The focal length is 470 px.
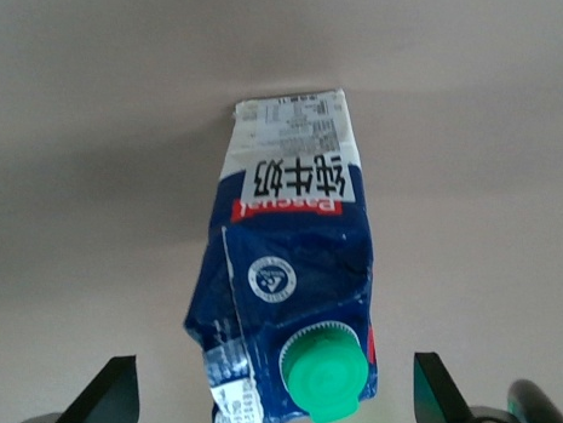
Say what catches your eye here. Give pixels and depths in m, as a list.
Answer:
- milk (294, 262): 0.177 m

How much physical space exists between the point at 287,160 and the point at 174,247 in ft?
0.626

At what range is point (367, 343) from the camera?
0.176 m

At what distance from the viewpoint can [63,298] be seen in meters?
0.425

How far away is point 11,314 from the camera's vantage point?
1.424 ft

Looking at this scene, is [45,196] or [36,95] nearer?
[36,95]

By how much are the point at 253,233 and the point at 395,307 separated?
286mm

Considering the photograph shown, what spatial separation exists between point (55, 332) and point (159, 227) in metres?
0.162

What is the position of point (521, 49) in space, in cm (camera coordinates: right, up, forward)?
(16.3, 11.0, 30.4)

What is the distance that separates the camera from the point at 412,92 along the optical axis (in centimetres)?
32.2

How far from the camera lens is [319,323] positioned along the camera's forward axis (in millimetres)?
167

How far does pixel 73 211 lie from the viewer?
0.375 metres

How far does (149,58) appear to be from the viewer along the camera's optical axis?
31.0 centimetres

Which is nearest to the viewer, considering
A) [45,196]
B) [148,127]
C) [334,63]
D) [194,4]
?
[194,4]

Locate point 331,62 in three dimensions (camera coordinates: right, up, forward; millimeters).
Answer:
(34, 101, 311)

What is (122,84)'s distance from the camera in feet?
1.047

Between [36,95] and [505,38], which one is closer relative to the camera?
[505,38]

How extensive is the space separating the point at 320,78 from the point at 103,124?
0.513 feet
